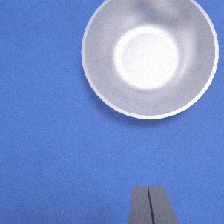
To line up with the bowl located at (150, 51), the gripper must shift right.
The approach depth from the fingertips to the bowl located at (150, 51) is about 0.139 metres.
